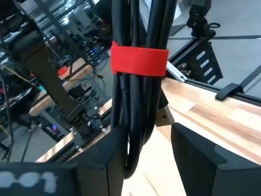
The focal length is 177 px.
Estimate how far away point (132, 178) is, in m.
0.41
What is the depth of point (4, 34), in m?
0.36
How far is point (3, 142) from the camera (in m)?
3.92
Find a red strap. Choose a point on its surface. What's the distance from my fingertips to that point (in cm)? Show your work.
Where the fingertips would meet: at (151, 130), depth ≈ 11.0 cm
Red strap: at (140, 59), depth ≈ 8.4 cm
Forward = object depth − fingertip depth = 8.4 − 11.0 = -2.6 cm
Right of the fingertips ≈ -0.8 cm
Down from the fingertips ≈ -3.8 cm
Total distance = √(forward² + right² + down²) = √((-2.6)² + (-0.8)² + (-3.8)²) = 4.7 cm
